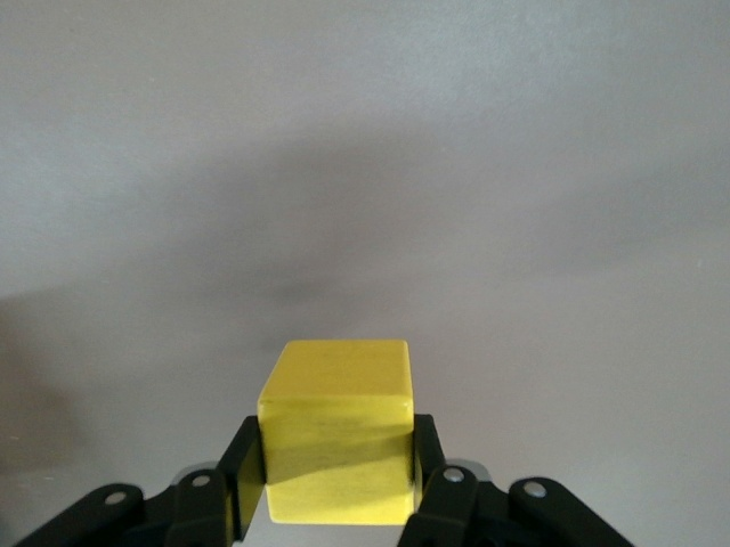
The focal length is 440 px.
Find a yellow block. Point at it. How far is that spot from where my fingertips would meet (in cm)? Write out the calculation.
Where the fingertips would meet: at (338, 435), depth ~ 16.4 cm
Yellow block: at (337, 427), depth ~ 14.2 cm
Forward = object depth - fingertip depth = 14.2 - 16.4 = -2.2 cm
Right of the fingertips ~ 0.1 cm
Down from the fingertips ~ -1.1 cm
Distance = sqrt(forward**2 + right**2 + down**2) = sqrt((-2.2)**2 + 0.1**2 + (-1.1)**2) = 2.5 cm
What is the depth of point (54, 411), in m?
0.417
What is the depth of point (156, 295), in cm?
36.7
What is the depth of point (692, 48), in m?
0.283
